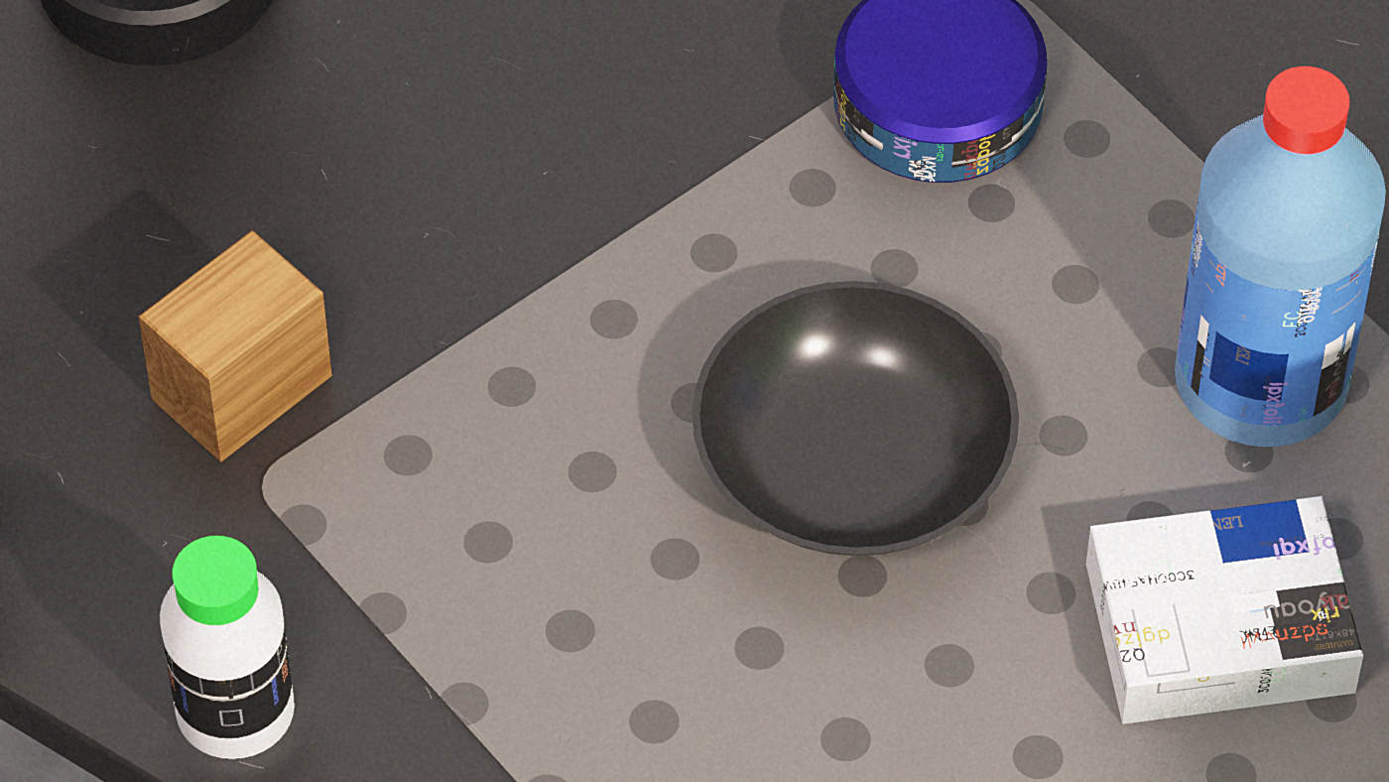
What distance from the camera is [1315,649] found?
6.192 ft

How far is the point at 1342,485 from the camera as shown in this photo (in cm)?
196.2

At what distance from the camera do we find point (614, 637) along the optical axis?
1924 mm

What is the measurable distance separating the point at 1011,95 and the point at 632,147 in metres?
0.155

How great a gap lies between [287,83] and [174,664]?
312 mm

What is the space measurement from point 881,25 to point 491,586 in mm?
288

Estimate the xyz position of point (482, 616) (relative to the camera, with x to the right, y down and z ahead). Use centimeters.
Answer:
(-8.0, 8.6, 192.9)

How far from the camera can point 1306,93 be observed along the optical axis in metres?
1.844

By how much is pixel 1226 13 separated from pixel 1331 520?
24.9cm

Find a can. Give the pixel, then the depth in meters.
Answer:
(940,85), 2.025 meters

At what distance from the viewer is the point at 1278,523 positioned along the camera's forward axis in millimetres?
1918

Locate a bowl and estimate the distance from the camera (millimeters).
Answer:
[855, 418], 1974 millimeters

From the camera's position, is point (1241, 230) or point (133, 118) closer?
point (1241, 230)

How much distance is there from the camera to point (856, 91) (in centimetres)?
202.5

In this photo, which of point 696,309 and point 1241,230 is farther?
point 696,309

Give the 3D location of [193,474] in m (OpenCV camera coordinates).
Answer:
(-0.193, 0.032, 1.967)

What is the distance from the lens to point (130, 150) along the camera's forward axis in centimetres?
205.4

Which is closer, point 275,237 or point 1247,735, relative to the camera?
point 1247,735

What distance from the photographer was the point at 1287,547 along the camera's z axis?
1.912 metres
